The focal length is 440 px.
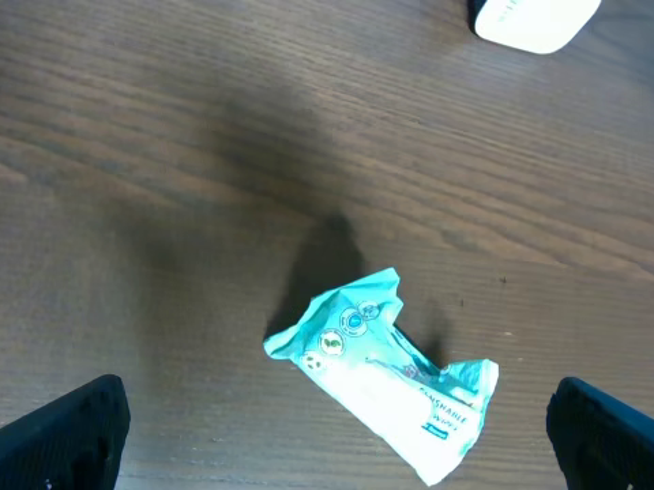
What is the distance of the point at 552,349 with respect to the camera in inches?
11.56

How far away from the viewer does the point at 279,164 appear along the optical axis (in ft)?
0.894

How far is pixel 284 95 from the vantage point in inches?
11.29

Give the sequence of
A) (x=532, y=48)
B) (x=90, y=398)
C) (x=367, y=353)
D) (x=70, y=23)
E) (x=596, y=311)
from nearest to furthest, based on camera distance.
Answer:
(x=90, y=398) → (x=367, y=353) → (x=70, y=23) → (x=596, y=311) → (x=532, y=48)

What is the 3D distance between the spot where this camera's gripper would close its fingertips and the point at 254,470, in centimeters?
15.5

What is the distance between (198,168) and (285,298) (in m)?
0.091

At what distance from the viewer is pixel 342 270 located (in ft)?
0.870

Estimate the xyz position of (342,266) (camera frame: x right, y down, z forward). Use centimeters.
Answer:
(1.0, 1.3, 26.6)

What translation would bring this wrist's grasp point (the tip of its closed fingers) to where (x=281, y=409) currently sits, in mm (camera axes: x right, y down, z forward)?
(-25, 53, 139)

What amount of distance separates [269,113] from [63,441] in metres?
0.233

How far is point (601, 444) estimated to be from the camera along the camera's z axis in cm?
7.7

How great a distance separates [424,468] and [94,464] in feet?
0.605

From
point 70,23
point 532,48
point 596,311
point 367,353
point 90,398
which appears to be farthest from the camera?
point 532,48

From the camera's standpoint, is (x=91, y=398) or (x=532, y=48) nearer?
(x=91, y=398)

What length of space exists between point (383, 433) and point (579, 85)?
33.8cm

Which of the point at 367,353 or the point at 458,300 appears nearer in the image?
the point at 367,353

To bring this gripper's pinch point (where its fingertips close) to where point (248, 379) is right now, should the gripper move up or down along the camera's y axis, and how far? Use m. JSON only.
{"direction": "down", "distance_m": 0.037}

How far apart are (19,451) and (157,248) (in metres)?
0.178

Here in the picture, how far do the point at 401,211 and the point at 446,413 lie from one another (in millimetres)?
128

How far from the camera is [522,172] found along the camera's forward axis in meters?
0.329

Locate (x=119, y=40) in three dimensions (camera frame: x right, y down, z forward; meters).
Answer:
(-0.124, -0.122, 0.265)

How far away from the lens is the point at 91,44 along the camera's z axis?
0.850 ft

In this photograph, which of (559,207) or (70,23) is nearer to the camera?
(70,23)

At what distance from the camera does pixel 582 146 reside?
0.355 m

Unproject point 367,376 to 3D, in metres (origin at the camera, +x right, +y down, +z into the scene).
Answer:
(0.019, 0.062, 0.209)

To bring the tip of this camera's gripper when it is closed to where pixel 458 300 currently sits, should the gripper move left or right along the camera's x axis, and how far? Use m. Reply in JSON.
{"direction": "right", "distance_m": 0.084}

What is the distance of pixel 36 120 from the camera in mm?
238
